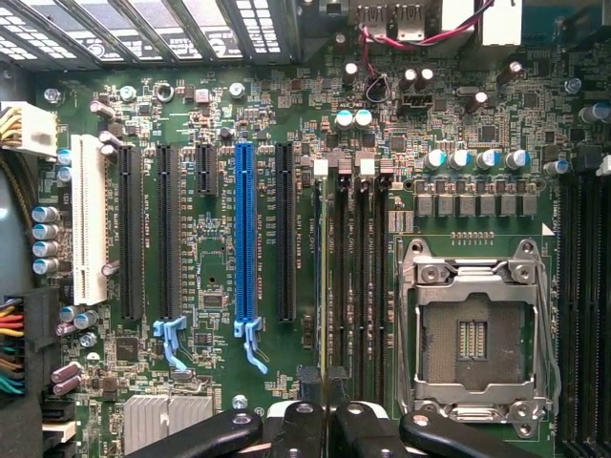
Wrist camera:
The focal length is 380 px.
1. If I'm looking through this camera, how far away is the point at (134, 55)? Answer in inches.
About 7.4 in.
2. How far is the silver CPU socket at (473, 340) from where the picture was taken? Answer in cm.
Close to 19.2 cm.
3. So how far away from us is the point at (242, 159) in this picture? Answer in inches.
Close to 7.5 in.
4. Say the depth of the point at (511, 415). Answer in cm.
Looks like 18.9 cm.
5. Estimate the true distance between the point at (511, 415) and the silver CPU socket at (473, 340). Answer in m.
About 0.042 m apart.
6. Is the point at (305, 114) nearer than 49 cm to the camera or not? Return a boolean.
True
